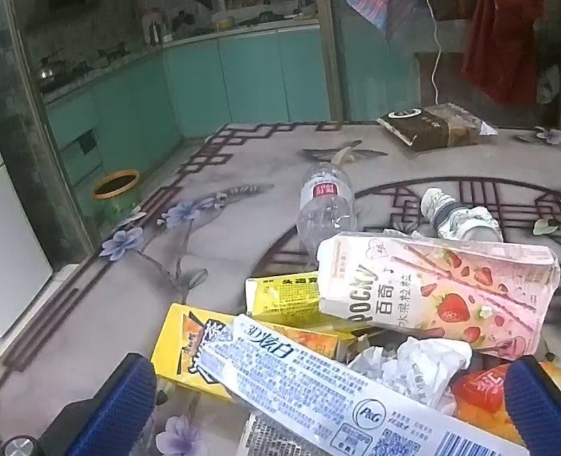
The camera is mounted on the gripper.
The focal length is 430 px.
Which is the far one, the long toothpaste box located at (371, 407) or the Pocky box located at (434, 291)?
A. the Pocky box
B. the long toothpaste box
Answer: A.
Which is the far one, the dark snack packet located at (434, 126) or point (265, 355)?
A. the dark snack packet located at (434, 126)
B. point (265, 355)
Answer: A.
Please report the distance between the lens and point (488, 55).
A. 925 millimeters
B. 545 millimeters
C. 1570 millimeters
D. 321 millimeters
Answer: A.
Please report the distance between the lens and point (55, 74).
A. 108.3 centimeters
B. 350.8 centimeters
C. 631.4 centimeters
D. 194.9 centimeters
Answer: D.
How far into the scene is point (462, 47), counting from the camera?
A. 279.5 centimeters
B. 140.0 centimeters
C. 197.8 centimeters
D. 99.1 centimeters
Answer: D.
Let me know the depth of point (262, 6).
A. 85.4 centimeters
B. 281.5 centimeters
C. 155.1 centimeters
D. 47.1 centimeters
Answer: B.
